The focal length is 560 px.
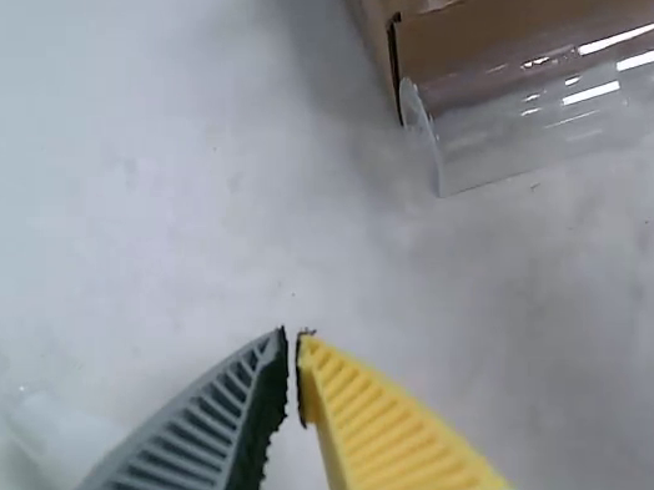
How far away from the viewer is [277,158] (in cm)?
22.3

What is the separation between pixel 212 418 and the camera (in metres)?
0.101

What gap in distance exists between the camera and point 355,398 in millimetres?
108

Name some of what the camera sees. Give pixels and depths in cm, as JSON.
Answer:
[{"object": "loose bottle", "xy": [563, 87], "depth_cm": 21.5}]

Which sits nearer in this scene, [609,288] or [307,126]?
[609,288]

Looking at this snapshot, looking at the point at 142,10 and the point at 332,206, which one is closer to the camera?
the point at 332,206

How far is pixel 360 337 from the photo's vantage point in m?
0.184

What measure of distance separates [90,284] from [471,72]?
0.159 metres

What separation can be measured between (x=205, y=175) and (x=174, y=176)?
13 mm

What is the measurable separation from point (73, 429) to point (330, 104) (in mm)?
152

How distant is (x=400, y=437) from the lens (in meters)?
0.096

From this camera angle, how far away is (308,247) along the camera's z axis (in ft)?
0.664

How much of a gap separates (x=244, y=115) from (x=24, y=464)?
15.0 centimetres

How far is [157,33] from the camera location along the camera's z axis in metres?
0.271

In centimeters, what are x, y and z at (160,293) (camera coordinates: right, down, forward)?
(-6.0, 1.8, 20.3)

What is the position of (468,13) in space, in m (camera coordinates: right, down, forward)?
(0.045, -0.073, 0.177)

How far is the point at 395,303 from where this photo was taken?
0.614 feet
